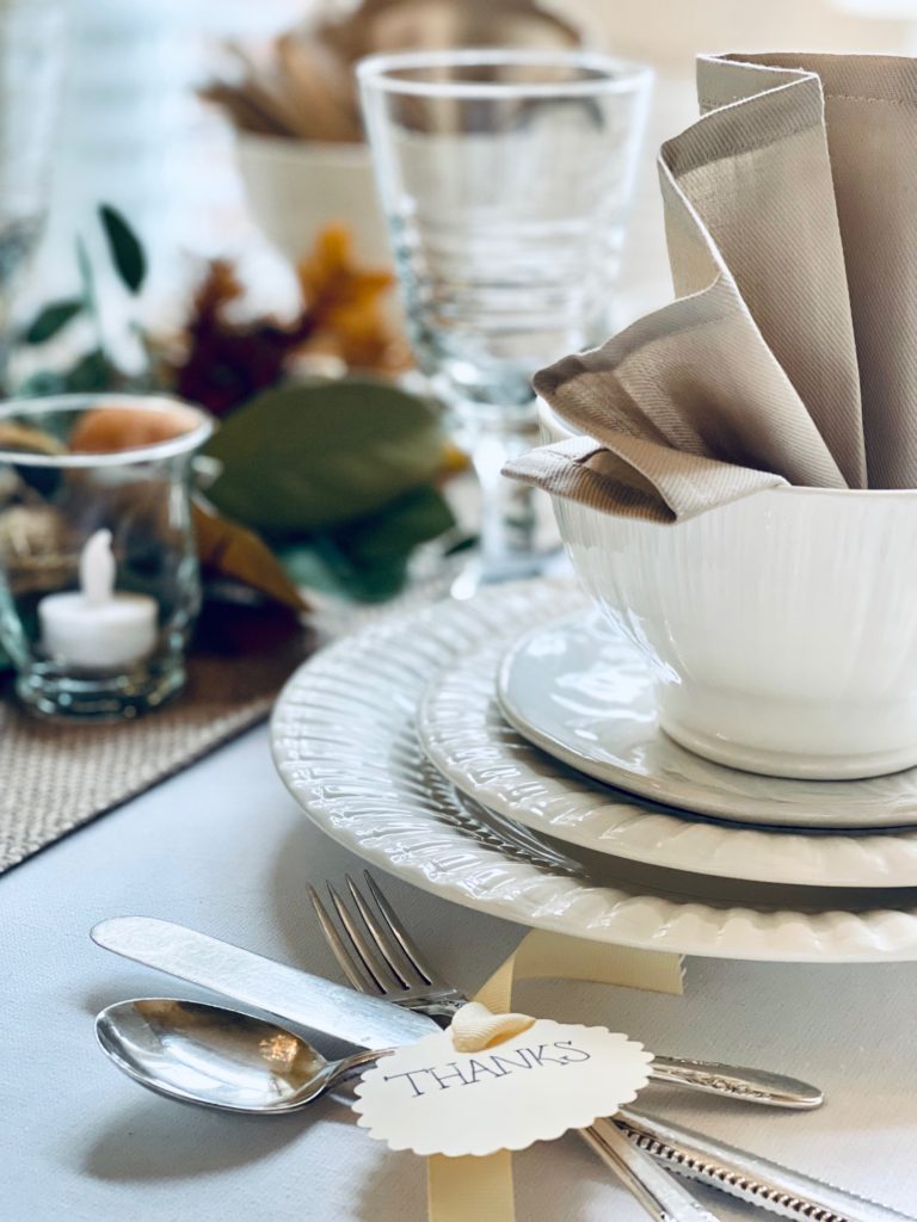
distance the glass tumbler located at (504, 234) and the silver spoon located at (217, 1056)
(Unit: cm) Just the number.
43.9
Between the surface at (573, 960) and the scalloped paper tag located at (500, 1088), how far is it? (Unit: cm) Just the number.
6.8
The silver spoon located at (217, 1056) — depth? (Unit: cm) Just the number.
47.9
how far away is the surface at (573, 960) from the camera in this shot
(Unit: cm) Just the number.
51.9
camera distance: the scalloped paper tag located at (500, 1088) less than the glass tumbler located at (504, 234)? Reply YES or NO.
YES
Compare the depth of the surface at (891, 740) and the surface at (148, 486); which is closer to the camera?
surface at (891, 740)
